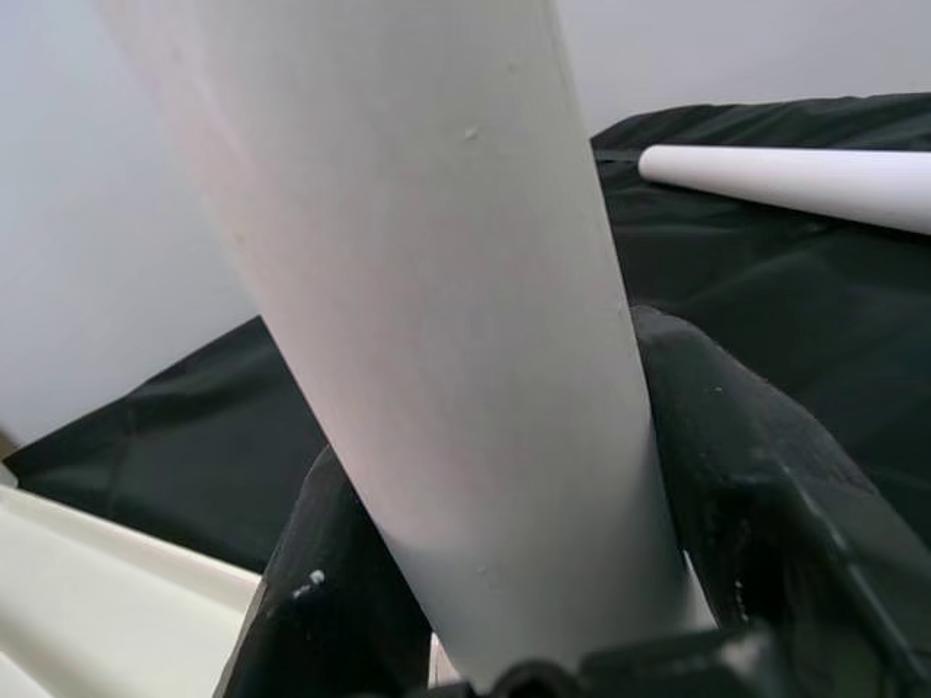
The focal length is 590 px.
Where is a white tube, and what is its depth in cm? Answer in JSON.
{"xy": [386, 153], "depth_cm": 5.2}
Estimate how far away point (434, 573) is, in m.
0.065
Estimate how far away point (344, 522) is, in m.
0.063
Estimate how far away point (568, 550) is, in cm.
6.2
